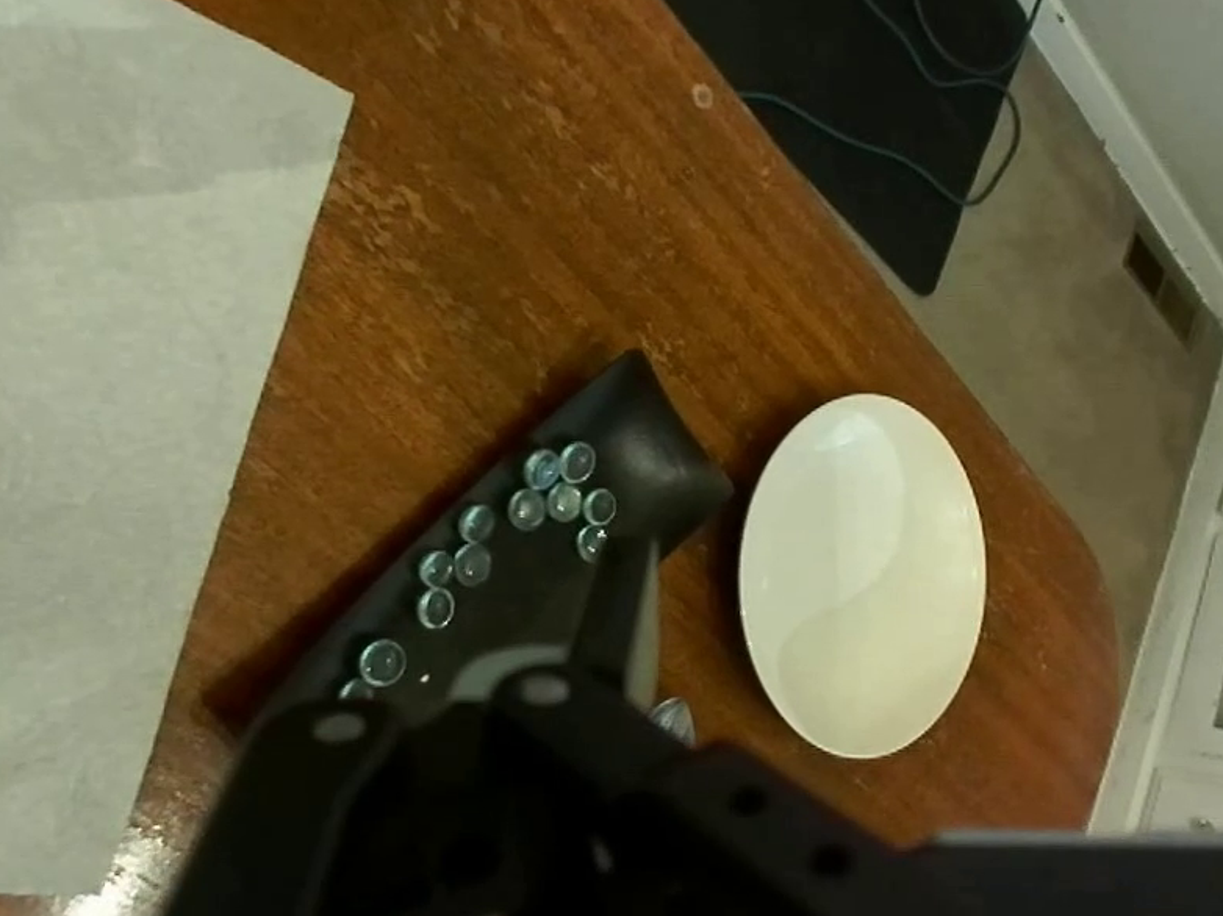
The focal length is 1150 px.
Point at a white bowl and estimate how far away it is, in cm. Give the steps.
Position in the image: (862, 543)
Edge pixels: (861, 394), (861, 757)
Apparent size = 757 - 394 = 363 px
Real size: about 21.9 cm
Distance = focal length * real size / apparent size = 1150 * 21.9 / 363 = 69.4 cm
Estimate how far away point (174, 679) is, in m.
0.461
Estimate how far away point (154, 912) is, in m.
0.453
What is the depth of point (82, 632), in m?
0.438
